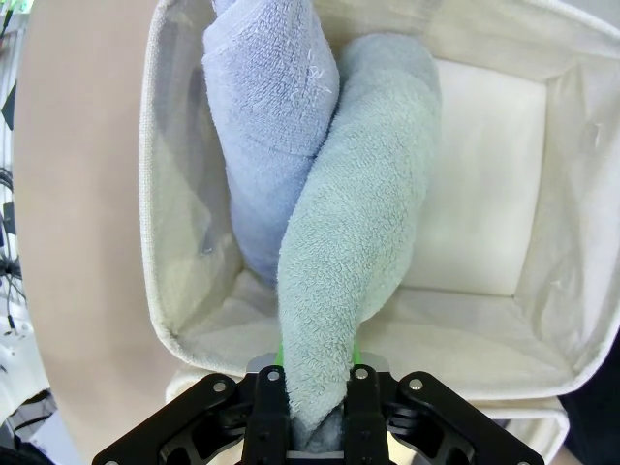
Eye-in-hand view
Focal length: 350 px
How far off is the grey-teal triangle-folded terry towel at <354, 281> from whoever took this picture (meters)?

Estimated at 0.119 m.

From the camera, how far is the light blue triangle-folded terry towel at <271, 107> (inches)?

Approximately 6.0 in.

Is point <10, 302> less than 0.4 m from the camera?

no

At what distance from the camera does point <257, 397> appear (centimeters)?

I'd estimate 9.5 cm.

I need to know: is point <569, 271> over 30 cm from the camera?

no

